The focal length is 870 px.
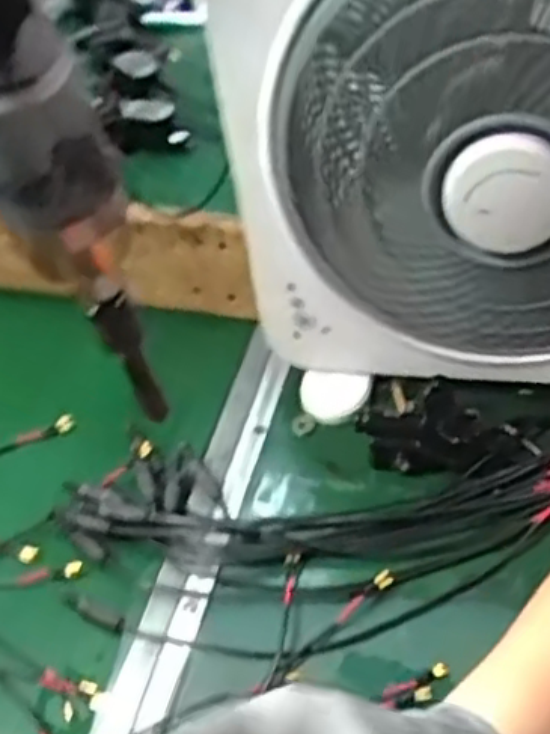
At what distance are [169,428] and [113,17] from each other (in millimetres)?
575

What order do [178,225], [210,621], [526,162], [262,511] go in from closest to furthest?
[526,162] → [210,621] → [262,511] → [178,225]

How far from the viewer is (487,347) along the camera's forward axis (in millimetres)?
605

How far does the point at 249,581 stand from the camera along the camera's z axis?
55.7 cm

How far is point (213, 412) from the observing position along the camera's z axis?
744 mm

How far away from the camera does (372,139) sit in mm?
501

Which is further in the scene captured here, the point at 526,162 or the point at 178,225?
the point at 178,225

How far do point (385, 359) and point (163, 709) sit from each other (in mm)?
288

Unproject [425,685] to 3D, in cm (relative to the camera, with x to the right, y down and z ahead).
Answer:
(8.8, 18.8, 48.8)

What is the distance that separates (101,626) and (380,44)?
1.231 ft

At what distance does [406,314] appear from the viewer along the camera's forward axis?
0.599 meters

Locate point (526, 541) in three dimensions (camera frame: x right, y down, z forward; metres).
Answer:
(0.165, 0.114, 0.548)

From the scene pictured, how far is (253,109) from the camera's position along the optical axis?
529 millimetres

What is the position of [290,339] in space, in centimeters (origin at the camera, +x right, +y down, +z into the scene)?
(1.3, -1.6, 65.0)

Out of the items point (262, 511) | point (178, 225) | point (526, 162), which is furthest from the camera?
point (178, 225)

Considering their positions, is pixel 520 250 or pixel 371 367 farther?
pixel 371 367

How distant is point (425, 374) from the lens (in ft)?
2.105

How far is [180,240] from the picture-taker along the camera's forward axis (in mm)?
702

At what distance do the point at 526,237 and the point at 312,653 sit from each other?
11.03 inches

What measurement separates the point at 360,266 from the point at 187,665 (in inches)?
10.74

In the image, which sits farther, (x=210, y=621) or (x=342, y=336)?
(x=342, y=336)

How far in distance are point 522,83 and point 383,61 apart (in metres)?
0.079

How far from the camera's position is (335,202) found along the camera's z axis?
1.793 ft
